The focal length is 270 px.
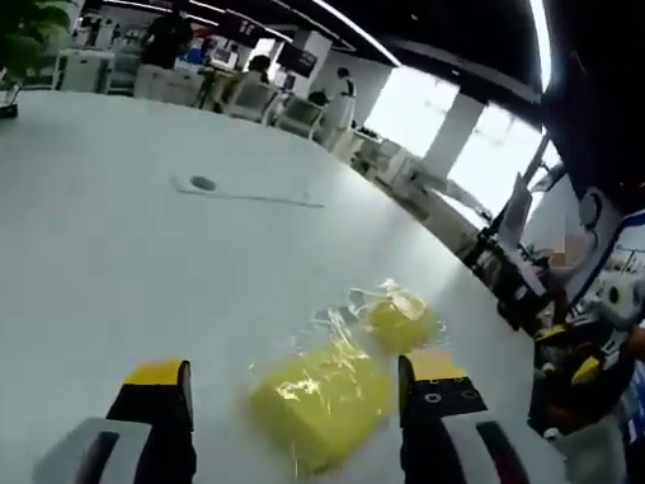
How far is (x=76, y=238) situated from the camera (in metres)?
0.174

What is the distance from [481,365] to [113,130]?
79.3cm

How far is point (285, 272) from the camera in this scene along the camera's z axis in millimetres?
306

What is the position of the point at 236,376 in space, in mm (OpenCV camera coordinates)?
(-61, 100, 172)

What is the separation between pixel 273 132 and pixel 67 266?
35.78 inches

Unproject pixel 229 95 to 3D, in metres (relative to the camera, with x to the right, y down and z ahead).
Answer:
(-0.868, -1.409, 2.193)

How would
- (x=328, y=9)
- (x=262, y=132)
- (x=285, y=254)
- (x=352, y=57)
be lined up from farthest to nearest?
(x=352, y=57) → (x=328, y=9) → (x=262, y=132) → (x=285, y=254)

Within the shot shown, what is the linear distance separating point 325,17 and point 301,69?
263.7 cm

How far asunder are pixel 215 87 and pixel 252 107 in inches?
33.60

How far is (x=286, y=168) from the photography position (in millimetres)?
639

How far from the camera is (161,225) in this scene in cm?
25.8

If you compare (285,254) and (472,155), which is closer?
(285,254)

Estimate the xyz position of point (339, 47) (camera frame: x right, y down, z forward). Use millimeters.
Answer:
(589, -5080, 5711)

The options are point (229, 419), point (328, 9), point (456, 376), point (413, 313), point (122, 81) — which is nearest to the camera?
point (456, 376)

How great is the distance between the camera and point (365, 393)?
0.168 meters

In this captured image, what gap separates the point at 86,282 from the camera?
0.501 feet

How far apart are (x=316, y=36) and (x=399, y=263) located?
22.805 ft

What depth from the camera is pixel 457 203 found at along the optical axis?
2726mm

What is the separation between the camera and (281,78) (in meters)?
3.215

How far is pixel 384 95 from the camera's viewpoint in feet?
17.143

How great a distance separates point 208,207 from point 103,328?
0.742ft

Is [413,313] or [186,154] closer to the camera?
[413,313]

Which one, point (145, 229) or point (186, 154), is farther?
point (186, 154)
